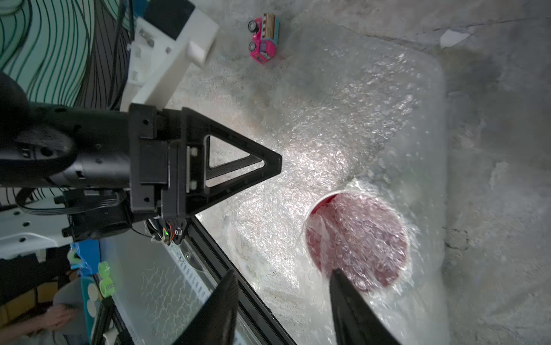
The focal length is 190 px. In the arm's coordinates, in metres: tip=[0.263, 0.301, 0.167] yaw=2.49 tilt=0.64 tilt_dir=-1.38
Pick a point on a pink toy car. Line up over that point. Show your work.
Pink toy car: pixel (263, 40)
Spot straight below the gripper: (344, 208)
Gap right in the picture ~ -0.103 m
Gap up in the picture ~ 0.202 m
Picture right, in the arm's axes = (cos(yaw), sin(yaw)) = (cos(2.49), sin(2.49)) = (-0.795, 0.606)
Picture up, in the arm's axes = (-sin(yaw), cos(yaw)) = (-0.606, -0.795)
Move = gap right * picture right + gap up * picture up = -0.103 * (-0.795, 0.606) + 0.202 * (-0.606, -0.795) = (-0.041, -0.223) m
New position = tip + move = (0.263, 0.301) + (-0.041, -0.223) = (0.222, 0.078) m
Length of the move = sqrt((-0.041)**2 + (-0.223)**2) = 0.227 m
Lined up before the move (within 0.02 m)? 0.227 >= 0.02, so no
